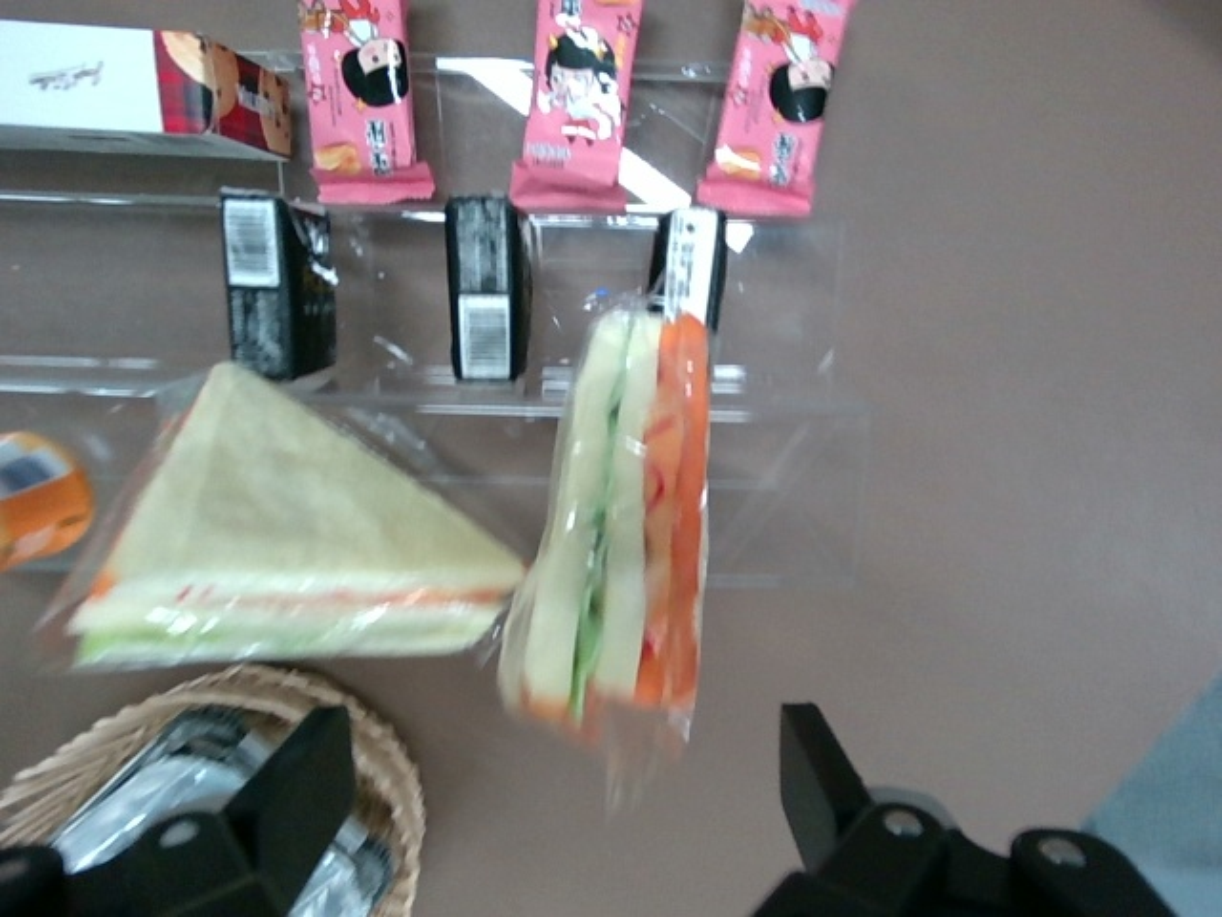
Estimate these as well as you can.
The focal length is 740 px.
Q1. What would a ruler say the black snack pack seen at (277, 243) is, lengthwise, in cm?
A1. 7.2

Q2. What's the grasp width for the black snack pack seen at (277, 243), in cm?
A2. 4.6

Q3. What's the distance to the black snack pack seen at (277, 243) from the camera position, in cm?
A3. 28.9

